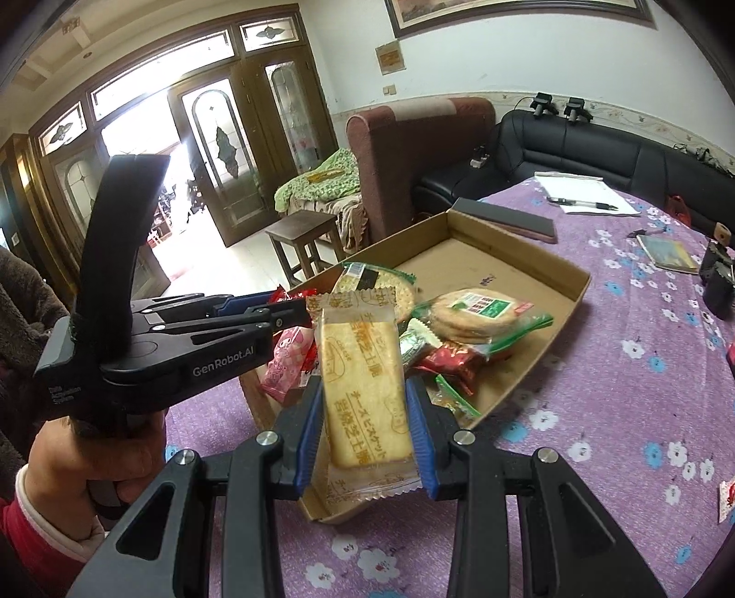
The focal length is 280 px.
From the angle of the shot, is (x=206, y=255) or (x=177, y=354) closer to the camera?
(x=177, y=354)

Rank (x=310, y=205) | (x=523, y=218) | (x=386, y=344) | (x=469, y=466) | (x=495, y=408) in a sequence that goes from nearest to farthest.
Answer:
(x=469, y=466), (x=386, y=344), (x=495, y=408), (x=523, y=218), (x=310, y=205)

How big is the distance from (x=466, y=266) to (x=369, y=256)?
0.365ft

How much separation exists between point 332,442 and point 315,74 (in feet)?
11.65

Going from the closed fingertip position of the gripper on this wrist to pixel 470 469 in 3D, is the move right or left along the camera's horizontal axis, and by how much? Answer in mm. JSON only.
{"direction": "right", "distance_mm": 26}

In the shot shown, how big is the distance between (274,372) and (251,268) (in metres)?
2.17

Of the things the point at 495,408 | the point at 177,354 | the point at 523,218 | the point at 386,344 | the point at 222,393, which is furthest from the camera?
the point at 523,218

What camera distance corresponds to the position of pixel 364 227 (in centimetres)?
150.7

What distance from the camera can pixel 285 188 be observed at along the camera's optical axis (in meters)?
2.20

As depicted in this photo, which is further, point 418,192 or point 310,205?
point 310,205

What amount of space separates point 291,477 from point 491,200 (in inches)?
19.75

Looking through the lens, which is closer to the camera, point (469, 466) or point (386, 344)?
point (469, 466)

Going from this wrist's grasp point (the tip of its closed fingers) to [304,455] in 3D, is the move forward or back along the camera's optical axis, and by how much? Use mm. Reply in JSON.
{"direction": "back", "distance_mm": 57}

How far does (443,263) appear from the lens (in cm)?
31.4

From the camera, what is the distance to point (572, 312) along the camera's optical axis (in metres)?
0.18

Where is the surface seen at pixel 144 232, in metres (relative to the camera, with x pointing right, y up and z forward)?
(-0.085, 0.029, 0.080)

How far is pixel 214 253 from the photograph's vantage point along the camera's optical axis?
8.846ft

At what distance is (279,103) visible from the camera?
234.1 centimetres

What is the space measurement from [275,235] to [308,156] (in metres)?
2.07

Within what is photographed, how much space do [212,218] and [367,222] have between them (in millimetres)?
1975

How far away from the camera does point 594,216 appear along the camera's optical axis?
0.35 meters

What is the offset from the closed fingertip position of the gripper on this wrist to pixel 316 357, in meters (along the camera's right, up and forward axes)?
(-0.043, -0.003, 0.097)

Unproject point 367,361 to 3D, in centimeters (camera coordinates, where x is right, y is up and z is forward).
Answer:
(0.0, -2.1, 11.2)

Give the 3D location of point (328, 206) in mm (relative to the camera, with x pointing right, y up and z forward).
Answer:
(-247, 660, 1723)

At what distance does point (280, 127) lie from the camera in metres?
2.47

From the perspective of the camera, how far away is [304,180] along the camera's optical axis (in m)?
2.17

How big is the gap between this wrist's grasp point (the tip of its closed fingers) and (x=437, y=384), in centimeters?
8.7
